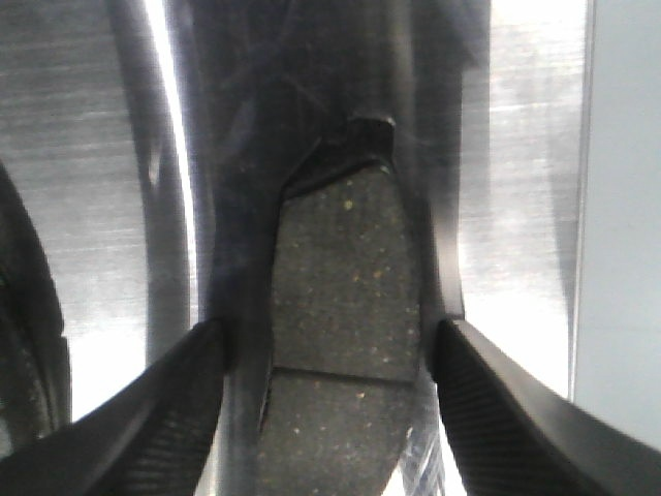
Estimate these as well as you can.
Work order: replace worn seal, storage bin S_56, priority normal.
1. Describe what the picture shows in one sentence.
Two dark gripper fingertips are on either side of a speckled brown object with a line across it, above a brushed metal surface.
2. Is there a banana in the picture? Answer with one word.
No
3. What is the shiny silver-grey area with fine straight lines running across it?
A brushed metal surface
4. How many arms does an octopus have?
Eight arms
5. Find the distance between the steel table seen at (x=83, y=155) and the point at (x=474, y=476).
Roughly 4.1 inches.
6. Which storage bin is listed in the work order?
S_56
